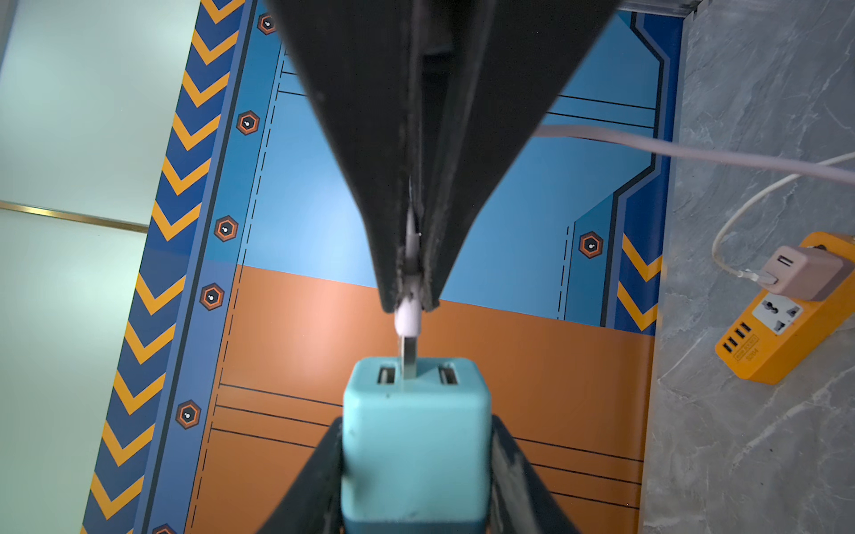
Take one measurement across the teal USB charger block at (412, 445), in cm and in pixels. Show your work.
Actual span ~ 3.8 cm
Endpoints: (342, 445), (489, 447)
Span in the image = sqrt((489 - 342)**2 + (447 - 445)**2) = 147 px
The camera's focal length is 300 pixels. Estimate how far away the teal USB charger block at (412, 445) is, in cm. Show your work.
Depth = focal length * actual span / span in the image = 300 * 3.8 / 147 = 7.8 cm
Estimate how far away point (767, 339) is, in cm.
32.1
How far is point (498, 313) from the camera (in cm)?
54.1
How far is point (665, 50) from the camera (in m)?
0.577
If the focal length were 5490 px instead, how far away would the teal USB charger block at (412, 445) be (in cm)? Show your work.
Depth = focal length * actual span / span in the image = 5490 * 3.8 / 147 = 141.9 cm
